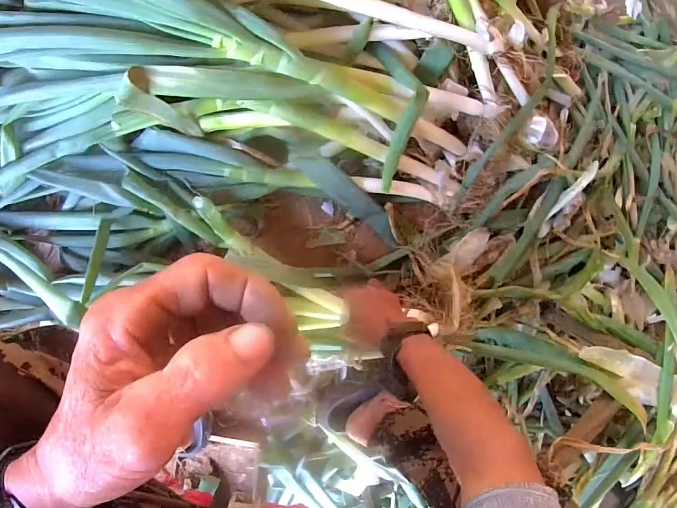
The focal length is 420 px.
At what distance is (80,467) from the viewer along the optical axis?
0.400 feet

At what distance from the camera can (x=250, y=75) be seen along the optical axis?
0.44 meters

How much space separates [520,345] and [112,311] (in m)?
0.72

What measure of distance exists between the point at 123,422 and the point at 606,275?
3.035 ft

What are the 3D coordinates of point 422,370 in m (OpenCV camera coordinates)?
(0.097, 0.130, 0.457)

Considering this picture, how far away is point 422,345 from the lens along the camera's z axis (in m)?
0.47

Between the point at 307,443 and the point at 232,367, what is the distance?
67.0cm

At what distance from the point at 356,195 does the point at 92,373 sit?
1.750 feet

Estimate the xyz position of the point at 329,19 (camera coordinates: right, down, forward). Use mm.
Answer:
(-6, -335, 533)

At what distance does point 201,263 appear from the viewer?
0.510 ft

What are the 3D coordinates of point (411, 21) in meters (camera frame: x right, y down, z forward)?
(0.099, -0.294, 0.469)

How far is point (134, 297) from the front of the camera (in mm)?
145

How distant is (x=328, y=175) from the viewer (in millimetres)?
604

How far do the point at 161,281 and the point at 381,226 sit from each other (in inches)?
21.81

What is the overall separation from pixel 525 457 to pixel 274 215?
1.634ft

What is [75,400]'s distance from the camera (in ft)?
0.43

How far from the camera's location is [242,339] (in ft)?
0.49

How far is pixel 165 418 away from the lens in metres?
0.13
